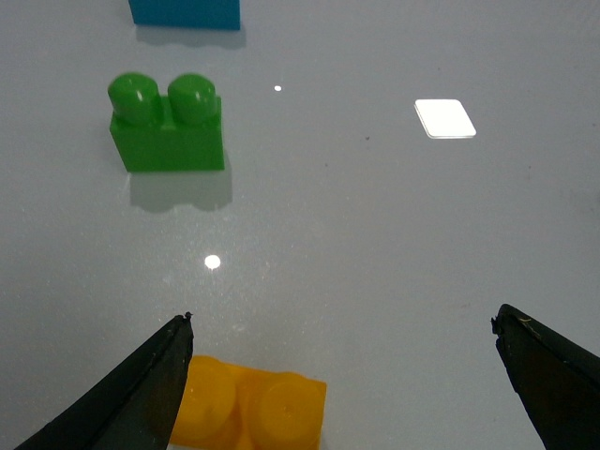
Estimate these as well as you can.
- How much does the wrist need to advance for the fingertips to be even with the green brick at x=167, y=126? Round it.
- For the fingertips to be even with the green brick at x=167, y=126, the arm must advance 0.14 metres.
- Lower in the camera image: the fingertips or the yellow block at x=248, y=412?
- The yellow block at x=248, y=412 is lower in the camera image.
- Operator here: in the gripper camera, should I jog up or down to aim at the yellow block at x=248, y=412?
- As shown by the wrist cam, the gripper reaches the yellow block at x=248, y=412 in aim by moving down.
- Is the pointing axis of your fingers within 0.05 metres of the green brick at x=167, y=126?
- No
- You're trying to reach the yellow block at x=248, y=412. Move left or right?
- To line up with the yellow block at x=248, y=412, the gripper must shift left.
